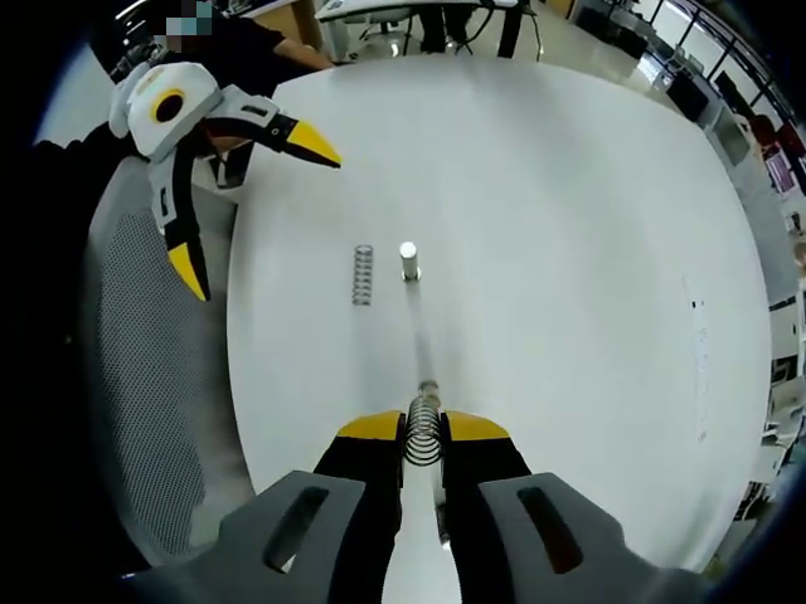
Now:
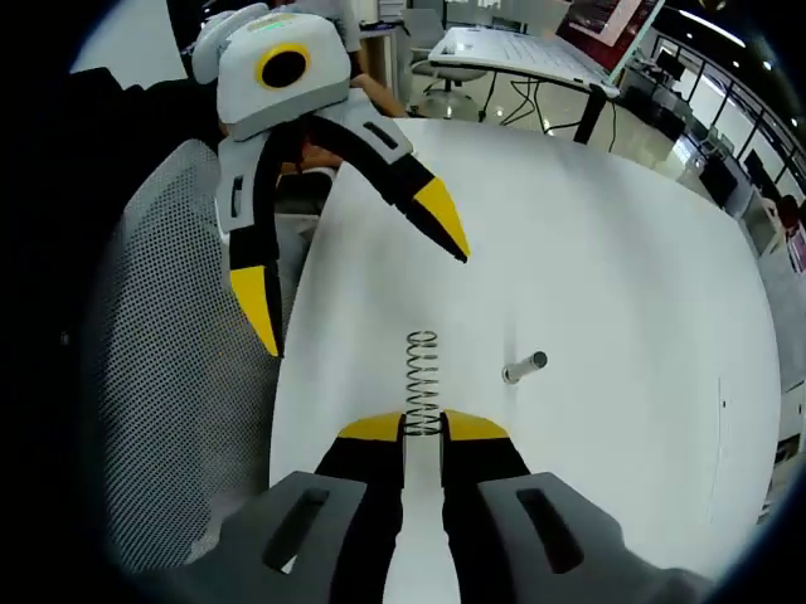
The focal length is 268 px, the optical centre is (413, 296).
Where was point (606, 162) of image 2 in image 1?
[527, 71]
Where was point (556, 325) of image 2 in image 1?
[459, 226]
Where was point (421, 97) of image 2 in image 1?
[358, 44]
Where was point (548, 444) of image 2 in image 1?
[465, 343]
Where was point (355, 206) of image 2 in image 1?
[271, 164]
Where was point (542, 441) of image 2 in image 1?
[457, 339]
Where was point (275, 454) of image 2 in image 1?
[236, 389]
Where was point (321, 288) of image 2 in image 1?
[250, 239]
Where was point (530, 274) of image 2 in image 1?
[430, 184]
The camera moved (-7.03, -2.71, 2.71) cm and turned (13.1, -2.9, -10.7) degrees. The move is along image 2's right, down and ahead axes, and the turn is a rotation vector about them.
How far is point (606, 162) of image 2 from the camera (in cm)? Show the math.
In image 1: (527, 71)
Lens distortion: too large to triangulate
Depth by eye ≈ 35.3 cm
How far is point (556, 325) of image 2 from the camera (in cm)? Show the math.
In image 1: (459, 226)
Lens distortion: too large to triangulate
Depth by eye ≈ 22.5 cm
